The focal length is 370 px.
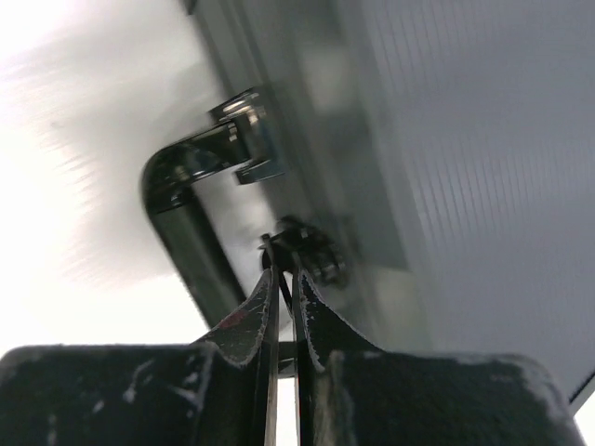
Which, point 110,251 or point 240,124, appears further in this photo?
point 110,251

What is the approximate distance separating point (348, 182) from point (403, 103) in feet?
0.10

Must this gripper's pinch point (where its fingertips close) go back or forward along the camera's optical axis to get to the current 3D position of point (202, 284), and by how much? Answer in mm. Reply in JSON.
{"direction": "forward", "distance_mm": 27}

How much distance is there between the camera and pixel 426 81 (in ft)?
0.40

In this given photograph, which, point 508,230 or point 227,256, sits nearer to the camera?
point 508,230

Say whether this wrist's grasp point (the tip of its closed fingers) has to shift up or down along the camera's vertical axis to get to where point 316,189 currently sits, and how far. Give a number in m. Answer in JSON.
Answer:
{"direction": "up", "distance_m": 0.034}

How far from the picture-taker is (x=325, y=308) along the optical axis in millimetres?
100

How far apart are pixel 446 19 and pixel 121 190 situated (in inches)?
5.97

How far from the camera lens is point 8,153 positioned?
14.8cm

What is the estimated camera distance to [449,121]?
0.13 meters

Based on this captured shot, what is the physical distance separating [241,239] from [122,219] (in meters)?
0.06

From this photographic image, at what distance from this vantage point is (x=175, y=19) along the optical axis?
0.17 meters

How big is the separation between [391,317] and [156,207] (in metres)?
0.11

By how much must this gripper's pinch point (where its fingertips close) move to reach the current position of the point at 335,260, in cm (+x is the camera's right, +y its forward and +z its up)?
(2.0, 0.6, 0.6)

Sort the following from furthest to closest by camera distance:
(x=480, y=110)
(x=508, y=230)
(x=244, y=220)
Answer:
(x=244, y=220)
(x=508, y=230)
(x=480, y=110)

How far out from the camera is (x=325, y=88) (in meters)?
0.11

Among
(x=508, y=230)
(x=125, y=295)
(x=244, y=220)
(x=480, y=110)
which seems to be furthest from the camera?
(x=244, y=220)

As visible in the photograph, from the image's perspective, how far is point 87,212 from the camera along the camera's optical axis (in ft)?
0.54

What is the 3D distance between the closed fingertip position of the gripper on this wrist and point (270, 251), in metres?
0.03

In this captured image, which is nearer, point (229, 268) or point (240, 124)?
point (240, 124)

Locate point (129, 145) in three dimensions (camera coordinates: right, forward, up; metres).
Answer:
(-0.078, 0.169, 0.038)

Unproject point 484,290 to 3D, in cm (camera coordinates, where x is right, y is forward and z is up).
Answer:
(8.2, 15.8, -2.8)

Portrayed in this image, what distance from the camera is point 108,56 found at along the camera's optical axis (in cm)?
15.8

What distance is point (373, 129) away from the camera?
4.54 inches

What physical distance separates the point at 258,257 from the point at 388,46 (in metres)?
0.13

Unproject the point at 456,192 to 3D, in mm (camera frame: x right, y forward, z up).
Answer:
(61, 140, 13)

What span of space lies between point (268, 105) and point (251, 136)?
14mm
